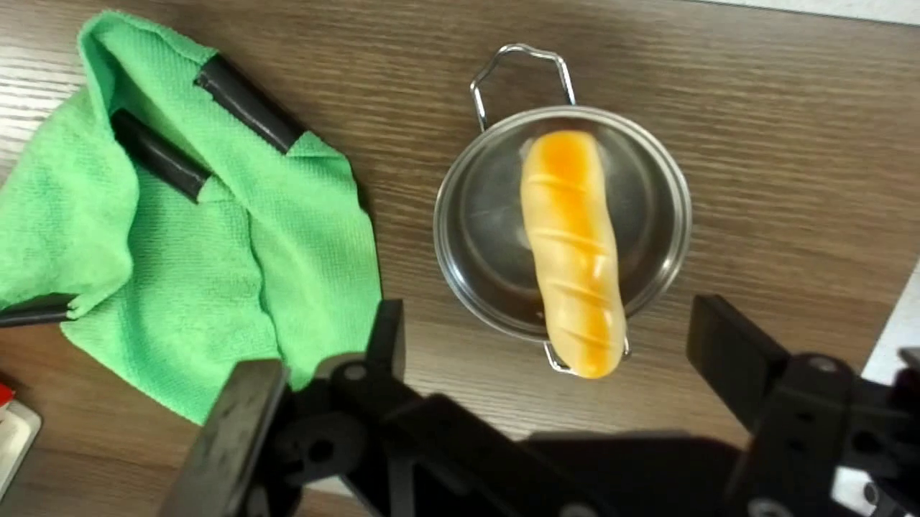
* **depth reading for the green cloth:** 9.8 inches
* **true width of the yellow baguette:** 1.3 inches
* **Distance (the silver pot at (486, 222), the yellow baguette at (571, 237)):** 2.1 inches
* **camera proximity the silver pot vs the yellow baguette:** the yellow baguette
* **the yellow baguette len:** 4.0 inches
